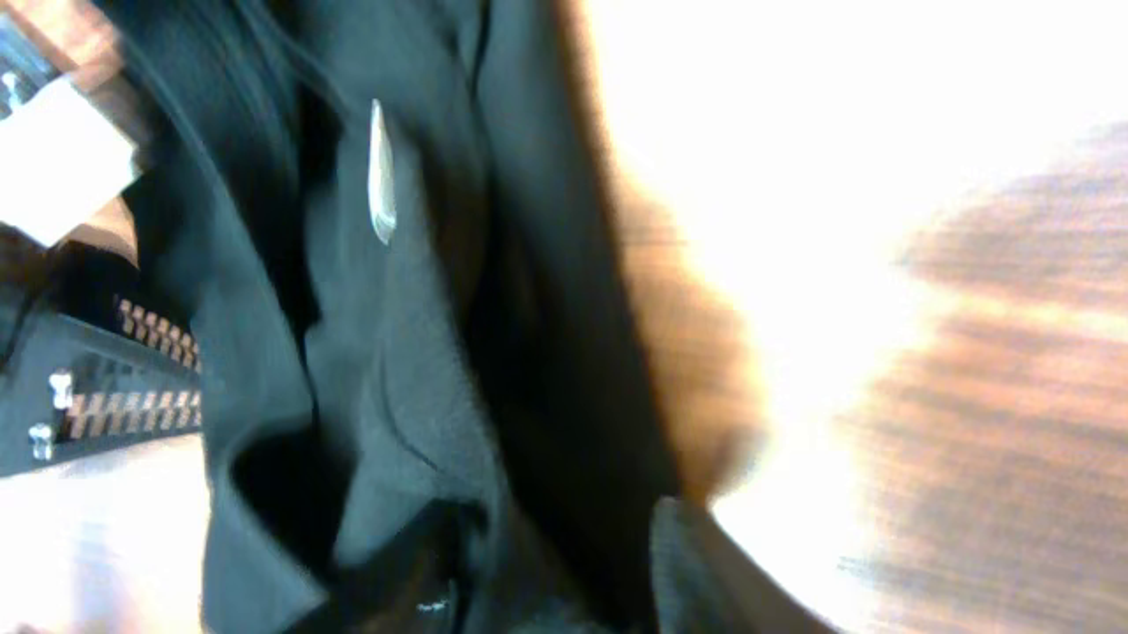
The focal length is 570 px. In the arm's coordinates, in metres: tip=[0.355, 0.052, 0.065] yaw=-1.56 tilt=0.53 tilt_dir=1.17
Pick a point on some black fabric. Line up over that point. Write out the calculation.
Black fabric: pixel (436, 536)
Going straight down, the gripper lands at: (687, 387)
Error right in the image ≈ -0.006 m
Error up in the image ≈ 0.009 m (measured parallel to the ground, though from here the point appears below the landing spot)
Image right, in the arm's axes = (cos(yaw), sin(yaw)) = (cos(-1.56), sin(-1.56)) = (0.011, -1.000)
Image up, in the arm's axes = (-sin(yaw), cos(yaw)) = (1.000, 0.011)
Move = error right × image right + error up × image up = -0.006 × (0.011, -1.000) + 0.009 × (1.000, 0.011) = (0.009, 0.006) m
Goal = tip + move = (0.355, 0.052) + (0.009, 0.006) = (0.364, 0.058) m
Distance to move = √(0.009² + 0.006²) = 0.011 m
Already lined up (within 0.02 m)? 0.011 < 0.02, so yes
